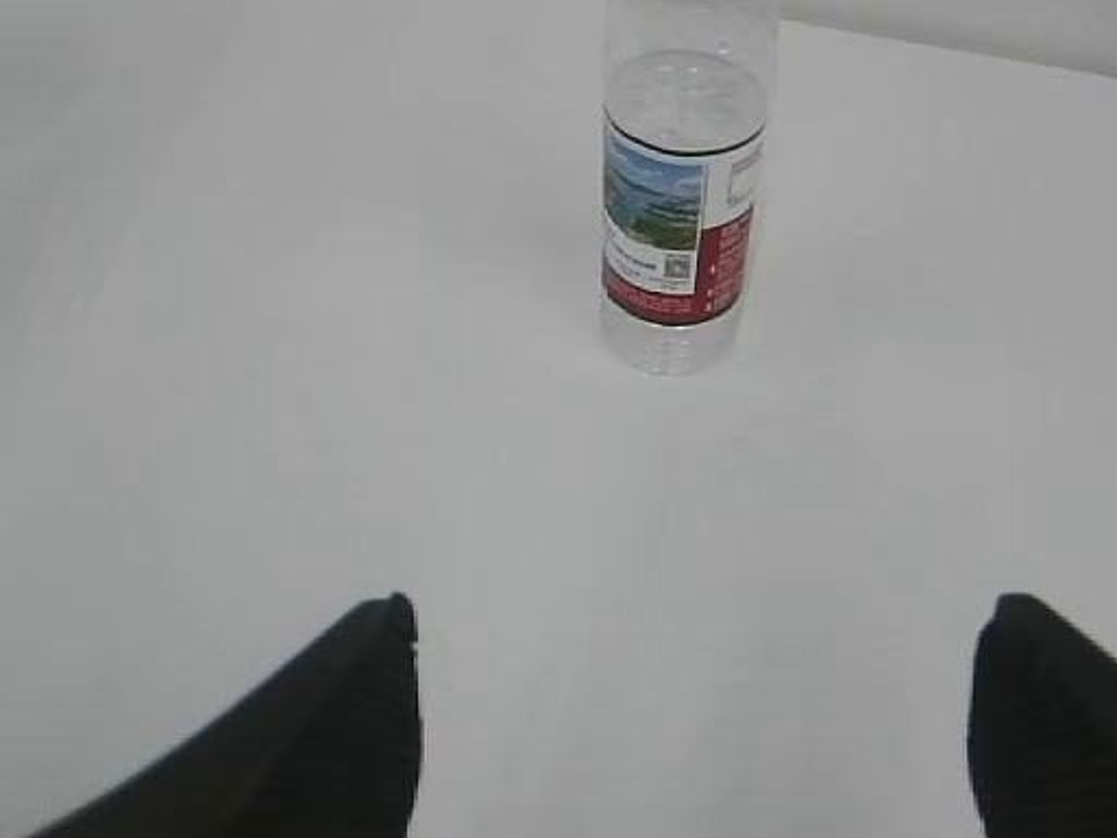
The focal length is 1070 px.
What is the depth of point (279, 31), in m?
0.603
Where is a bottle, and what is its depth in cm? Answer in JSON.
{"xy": [693, 14], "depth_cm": 35.5}
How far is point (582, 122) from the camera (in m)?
0.579
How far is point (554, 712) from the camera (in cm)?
37.3
